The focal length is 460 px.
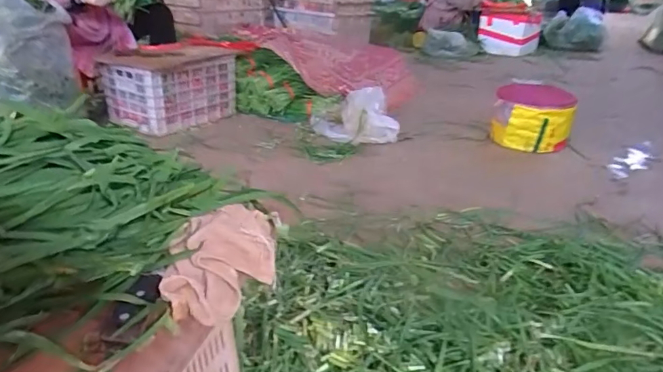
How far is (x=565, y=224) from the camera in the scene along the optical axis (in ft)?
4.14

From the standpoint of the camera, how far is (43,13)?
168.8cm

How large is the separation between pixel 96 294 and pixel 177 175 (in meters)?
0.17

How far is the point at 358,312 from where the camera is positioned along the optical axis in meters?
0.84

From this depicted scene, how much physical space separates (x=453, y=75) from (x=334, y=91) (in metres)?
0.88

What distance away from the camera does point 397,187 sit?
1.61m

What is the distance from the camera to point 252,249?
0.49 metres

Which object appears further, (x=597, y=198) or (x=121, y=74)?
(x=121, y=74)

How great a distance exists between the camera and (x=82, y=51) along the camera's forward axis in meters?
2.15

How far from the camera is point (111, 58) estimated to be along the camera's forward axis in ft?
6.12

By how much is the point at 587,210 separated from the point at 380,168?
2.247 feet

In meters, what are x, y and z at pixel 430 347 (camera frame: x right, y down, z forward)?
(0.165, 0.268, 0.769)

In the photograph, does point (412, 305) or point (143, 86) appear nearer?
point (412, 305)

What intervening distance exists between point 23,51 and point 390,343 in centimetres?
161.4

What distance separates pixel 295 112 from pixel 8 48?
42.93 inches

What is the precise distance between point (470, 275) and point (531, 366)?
35.0 cm

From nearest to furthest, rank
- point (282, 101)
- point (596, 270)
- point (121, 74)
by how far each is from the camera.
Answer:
point (596, 270), point (121, 74), point (282, 101)

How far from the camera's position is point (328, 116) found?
1971 mm

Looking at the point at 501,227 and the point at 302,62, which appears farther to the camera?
the point at 302,62

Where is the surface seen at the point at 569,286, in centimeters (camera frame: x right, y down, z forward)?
(52.0, 21.9, 100.7)

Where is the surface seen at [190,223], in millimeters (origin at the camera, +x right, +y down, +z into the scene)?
(-151, 40, 500)

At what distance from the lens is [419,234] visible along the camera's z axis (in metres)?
1.26

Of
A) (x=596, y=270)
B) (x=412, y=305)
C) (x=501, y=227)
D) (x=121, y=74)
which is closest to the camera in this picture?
(x=412, y=305)
